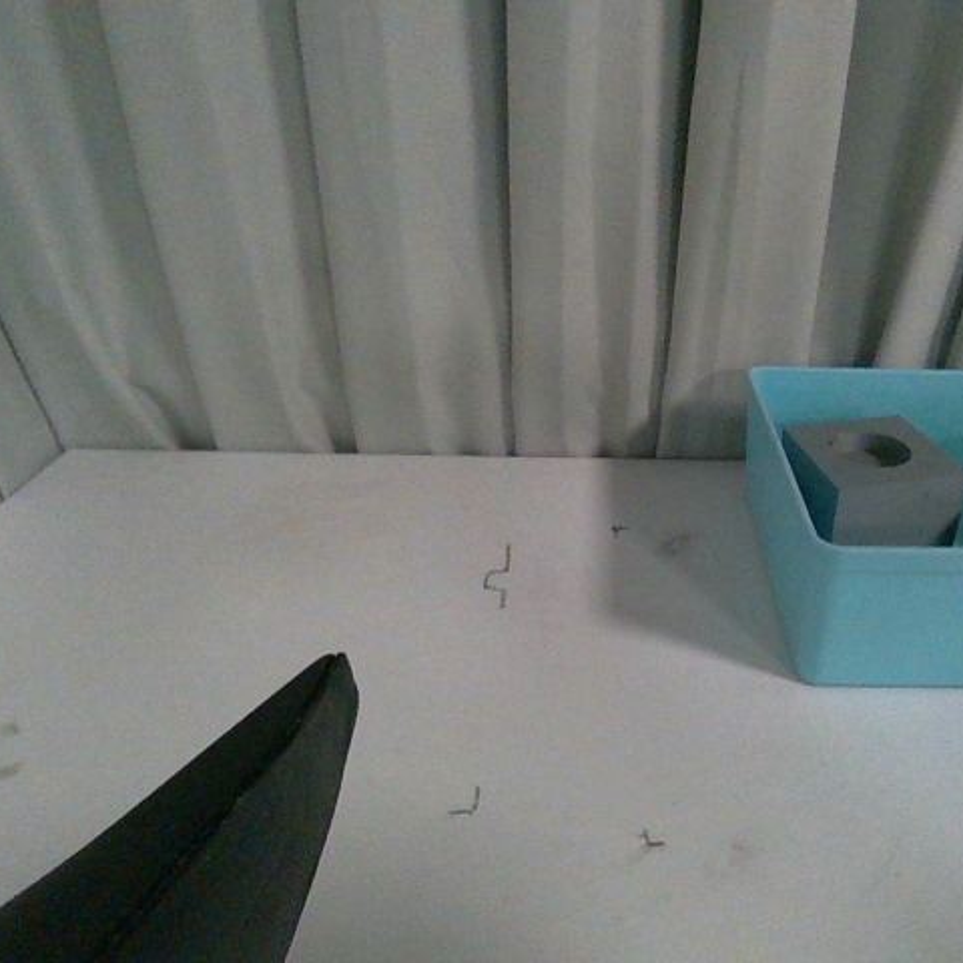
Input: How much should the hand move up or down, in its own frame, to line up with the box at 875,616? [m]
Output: 0.200 metres down
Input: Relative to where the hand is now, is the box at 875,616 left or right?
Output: right
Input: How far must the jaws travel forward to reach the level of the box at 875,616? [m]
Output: 0.257 metres
